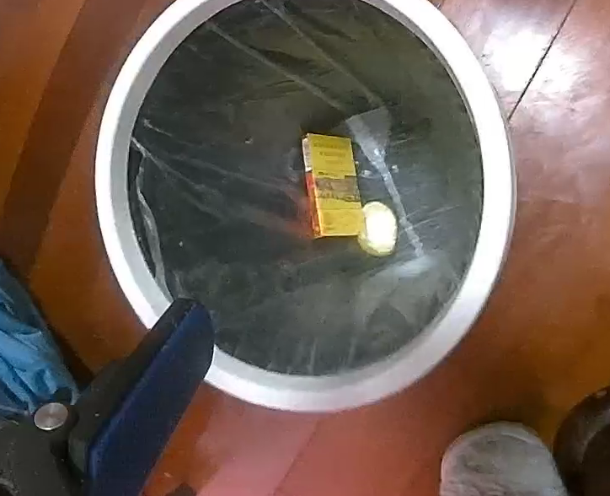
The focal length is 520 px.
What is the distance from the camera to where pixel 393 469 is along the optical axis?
0.53 m

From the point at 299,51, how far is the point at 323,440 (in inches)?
16.25

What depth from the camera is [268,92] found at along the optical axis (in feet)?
1.23

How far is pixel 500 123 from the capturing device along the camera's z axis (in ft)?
0.68

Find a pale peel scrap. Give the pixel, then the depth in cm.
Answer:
(377,230), 47.6 cm

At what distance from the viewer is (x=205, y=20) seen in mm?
274

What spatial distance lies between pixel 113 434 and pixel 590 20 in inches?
19.69

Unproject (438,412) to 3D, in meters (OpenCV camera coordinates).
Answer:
(0.127, 0.171, 0.504)

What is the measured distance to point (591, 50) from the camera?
405 millimetres

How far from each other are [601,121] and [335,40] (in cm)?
27.4

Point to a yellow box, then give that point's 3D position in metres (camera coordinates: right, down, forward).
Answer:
(331,181), at (0.024, -0.060, 0.471)

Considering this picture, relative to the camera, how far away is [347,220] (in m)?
0.47

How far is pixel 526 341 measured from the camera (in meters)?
0.46

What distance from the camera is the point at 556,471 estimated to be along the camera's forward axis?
0.43 m

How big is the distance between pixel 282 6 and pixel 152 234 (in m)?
0.16

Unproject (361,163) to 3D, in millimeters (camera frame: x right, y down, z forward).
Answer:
(54, -81, 491)

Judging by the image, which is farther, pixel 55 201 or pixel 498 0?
pixel 55 201

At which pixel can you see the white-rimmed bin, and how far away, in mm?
(115,121), 290 mm

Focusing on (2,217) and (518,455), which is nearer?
(518,455)

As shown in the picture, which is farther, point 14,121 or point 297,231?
point 14,121
